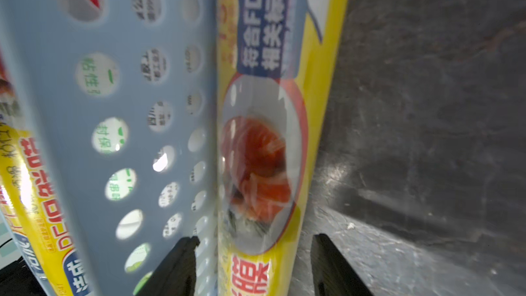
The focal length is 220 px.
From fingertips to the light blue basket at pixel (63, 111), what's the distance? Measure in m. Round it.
0.08 metres
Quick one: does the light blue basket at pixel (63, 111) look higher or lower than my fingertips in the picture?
higher
